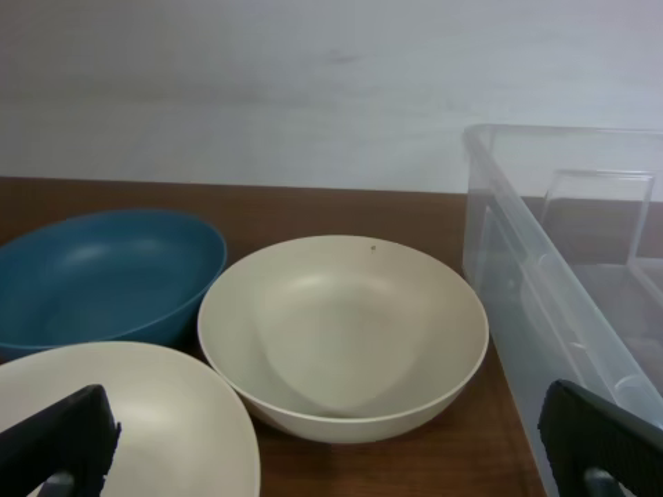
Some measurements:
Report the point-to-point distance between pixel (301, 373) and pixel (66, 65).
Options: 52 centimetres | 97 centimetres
52 centimetres
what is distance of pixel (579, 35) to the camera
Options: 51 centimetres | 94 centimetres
51 centimetres
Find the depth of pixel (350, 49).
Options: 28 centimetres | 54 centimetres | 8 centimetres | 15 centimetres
54 centimetres
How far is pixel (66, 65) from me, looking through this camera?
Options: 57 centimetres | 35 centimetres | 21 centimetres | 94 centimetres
57 centimetres
